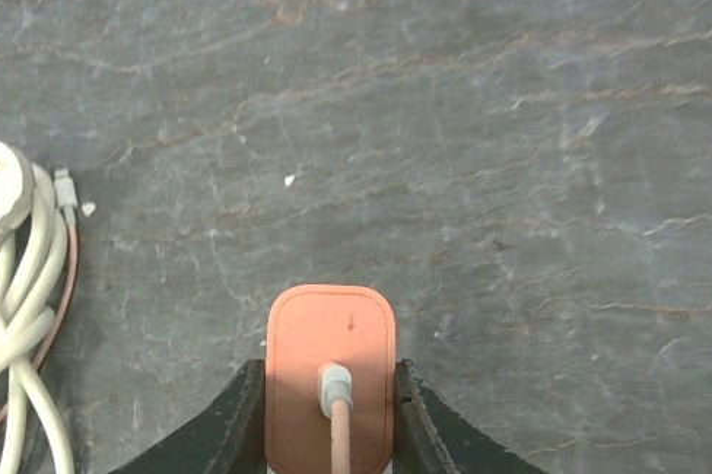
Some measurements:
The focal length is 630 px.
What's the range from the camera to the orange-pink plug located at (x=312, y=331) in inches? Around 5.3 inches.
